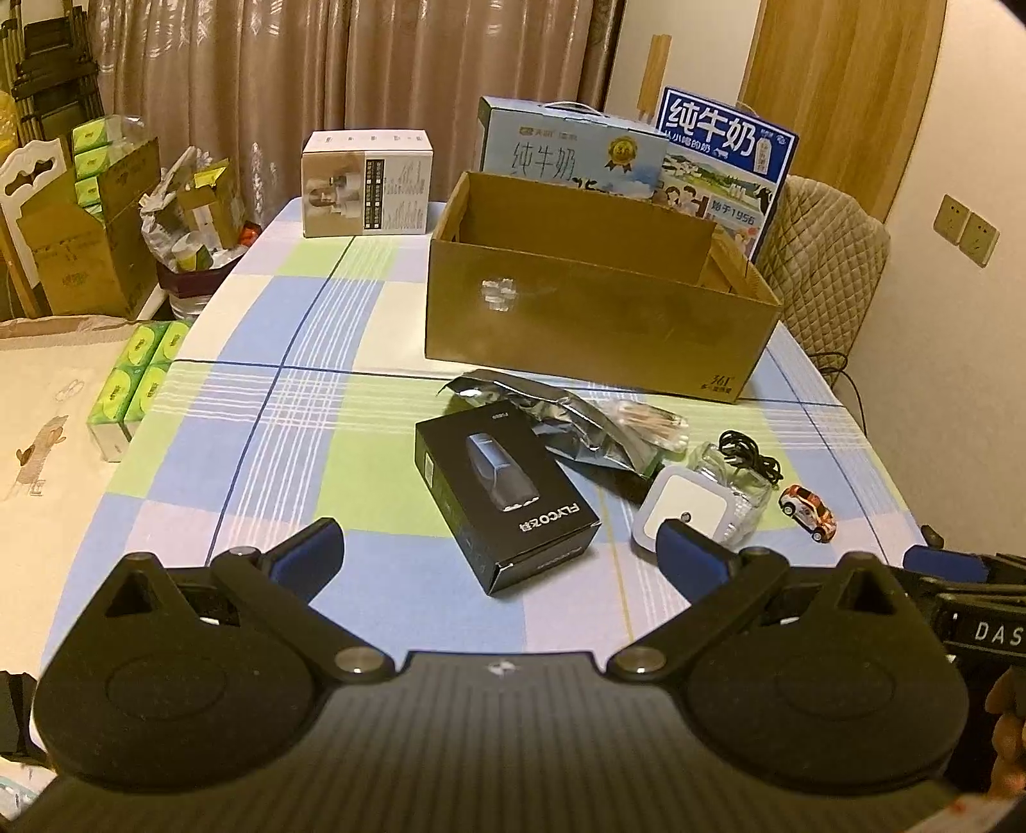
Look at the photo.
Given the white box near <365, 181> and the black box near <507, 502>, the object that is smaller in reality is the black box.
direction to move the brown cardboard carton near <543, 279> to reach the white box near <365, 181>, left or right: left
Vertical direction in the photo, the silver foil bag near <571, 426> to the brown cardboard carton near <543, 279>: up.
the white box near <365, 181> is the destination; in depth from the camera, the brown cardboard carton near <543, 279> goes farther
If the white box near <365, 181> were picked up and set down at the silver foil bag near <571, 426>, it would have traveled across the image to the right.
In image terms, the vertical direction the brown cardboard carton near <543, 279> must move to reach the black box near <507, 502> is down.
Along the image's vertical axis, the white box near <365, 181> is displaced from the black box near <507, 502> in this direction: up.
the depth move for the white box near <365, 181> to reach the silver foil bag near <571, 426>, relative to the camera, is closer
